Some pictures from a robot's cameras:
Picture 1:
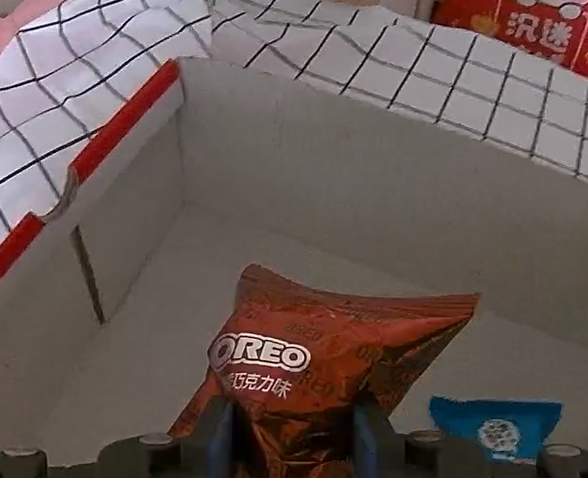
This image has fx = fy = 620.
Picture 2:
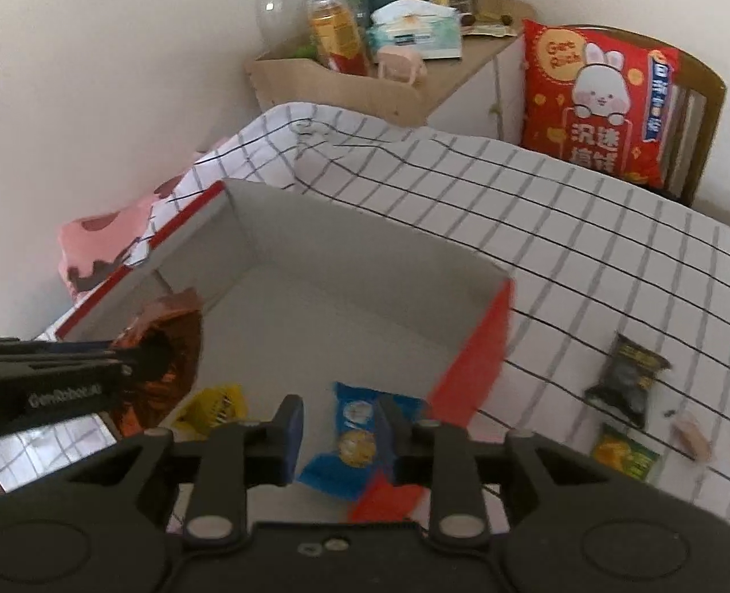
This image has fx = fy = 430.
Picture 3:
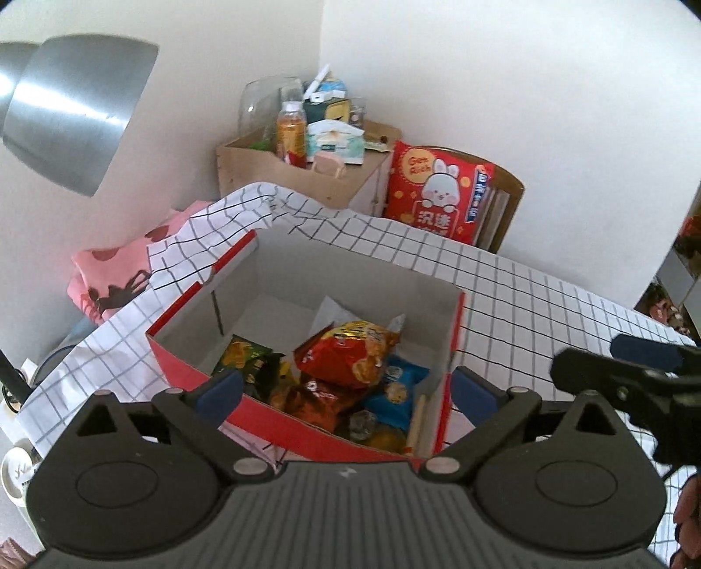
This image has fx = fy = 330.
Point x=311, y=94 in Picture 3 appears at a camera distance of 869mm.
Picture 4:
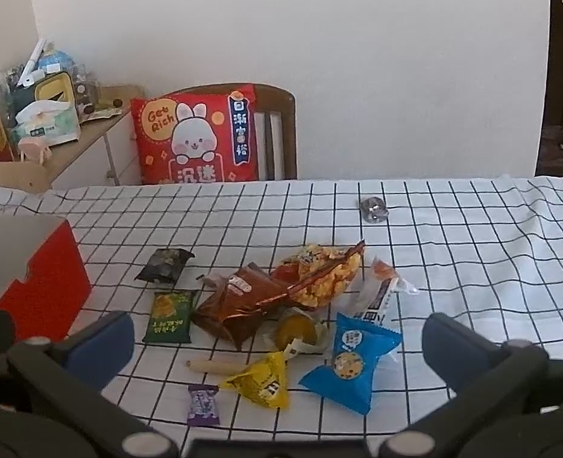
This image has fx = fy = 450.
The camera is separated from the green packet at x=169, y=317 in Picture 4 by 476mm.
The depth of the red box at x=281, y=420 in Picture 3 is 243mm.
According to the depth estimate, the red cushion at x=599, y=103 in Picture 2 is 736mm from the camera.
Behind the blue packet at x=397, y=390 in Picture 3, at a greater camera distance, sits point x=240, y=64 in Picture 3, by 304mm.
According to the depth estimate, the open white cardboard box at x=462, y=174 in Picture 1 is 292mm from the camera.
